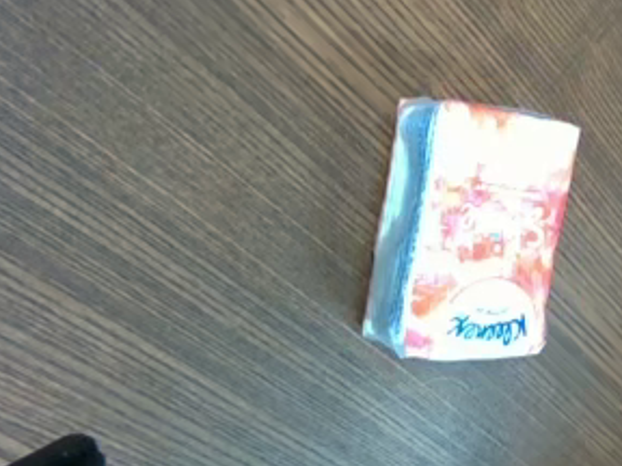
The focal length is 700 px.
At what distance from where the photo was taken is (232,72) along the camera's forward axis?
193 millimetres

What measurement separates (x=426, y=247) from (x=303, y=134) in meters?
0.047

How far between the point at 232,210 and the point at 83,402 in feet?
0.204

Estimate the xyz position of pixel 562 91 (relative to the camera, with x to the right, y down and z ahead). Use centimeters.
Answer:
(8.6, -4.9, 23.0)

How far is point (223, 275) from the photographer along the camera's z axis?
20.2cm

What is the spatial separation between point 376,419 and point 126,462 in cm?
7.4

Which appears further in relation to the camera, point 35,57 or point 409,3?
point 409,3

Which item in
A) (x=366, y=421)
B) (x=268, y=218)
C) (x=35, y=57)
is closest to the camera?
(x=35, y=57)

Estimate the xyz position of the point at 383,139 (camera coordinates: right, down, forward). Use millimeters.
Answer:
(22, -28, 211)

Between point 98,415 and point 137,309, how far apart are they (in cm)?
2.9

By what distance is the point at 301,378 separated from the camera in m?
0.215

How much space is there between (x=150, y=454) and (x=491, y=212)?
0.116 meters

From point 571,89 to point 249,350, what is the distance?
0.450ft

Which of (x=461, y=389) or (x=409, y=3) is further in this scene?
(x=461, y=389)

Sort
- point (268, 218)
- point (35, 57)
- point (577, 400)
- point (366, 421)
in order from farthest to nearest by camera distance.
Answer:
point (577, 400) > point (366, 421) > point (268, 218) > point (35, 57)

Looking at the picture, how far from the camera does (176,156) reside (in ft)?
0.631

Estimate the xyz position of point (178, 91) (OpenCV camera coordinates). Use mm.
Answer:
(-33, -36, 190)

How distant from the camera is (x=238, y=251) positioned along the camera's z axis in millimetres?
202

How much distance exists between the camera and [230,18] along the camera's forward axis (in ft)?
0.625

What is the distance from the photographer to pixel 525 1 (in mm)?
219

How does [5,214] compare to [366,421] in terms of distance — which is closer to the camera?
[5,214]

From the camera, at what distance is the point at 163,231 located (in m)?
0.195

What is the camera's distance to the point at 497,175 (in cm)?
19.6
